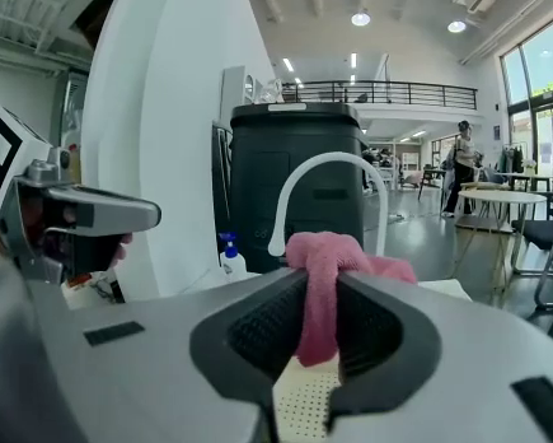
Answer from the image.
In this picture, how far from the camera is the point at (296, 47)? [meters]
4.180 meters
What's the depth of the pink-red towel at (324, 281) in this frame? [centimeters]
10.4 centimeters
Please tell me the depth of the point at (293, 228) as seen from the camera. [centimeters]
71.5 centimeters
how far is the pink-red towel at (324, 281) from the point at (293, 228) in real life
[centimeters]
61.2 centimeters
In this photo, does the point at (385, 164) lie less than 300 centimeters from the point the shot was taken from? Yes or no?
No
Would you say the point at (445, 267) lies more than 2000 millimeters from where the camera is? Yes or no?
No
